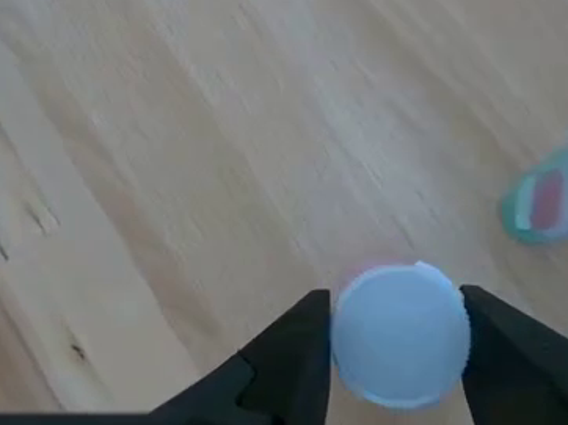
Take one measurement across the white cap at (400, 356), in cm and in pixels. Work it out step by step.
Real size ≈ 2.7 cm
Opposite edges: (400, 265), (400, 408)
Size in pixels = 408 - 265 = 143 px
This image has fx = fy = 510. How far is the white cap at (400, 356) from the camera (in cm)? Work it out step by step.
Distance = focal length × real size / size in pixels = 510 × 2.7 / 143 = 9.6 cm
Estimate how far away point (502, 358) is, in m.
0.08
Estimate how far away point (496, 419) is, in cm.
8.2
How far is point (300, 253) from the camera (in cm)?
15.6
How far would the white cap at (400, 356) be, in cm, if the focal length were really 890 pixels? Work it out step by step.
Distance = focal length × real size / size in pixels = 890 × 2.7 / 143 = 16.8 cm
